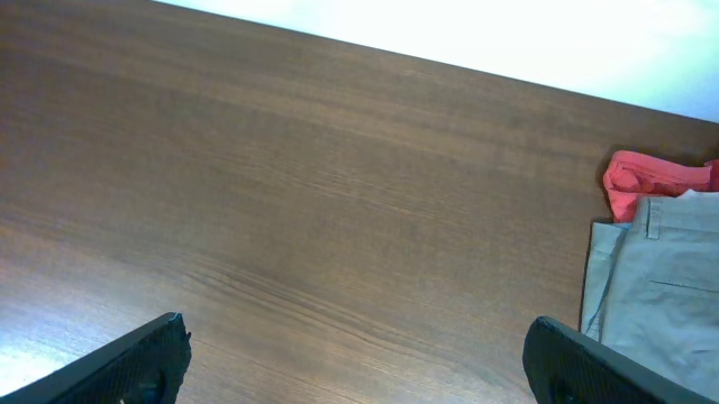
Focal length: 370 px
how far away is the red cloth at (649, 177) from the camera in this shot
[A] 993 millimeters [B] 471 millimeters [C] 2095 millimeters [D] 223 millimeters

[B] 471 millimeters

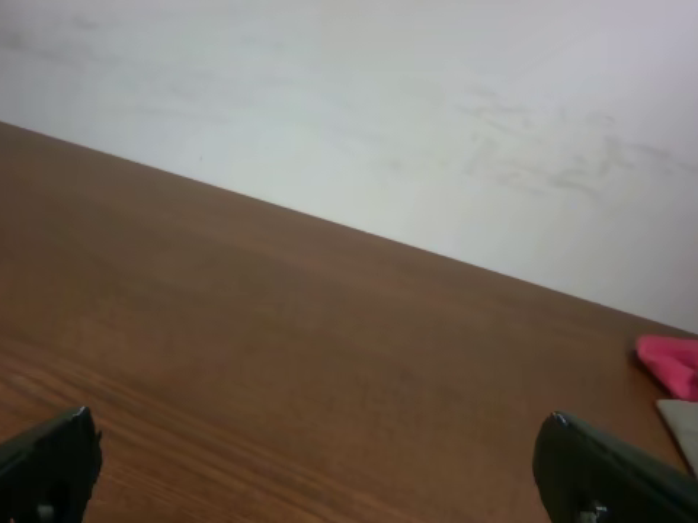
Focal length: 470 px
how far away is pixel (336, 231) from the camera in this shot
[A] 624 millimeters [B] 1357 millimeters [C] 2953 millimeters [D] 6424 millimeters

[A] 624 millimeters

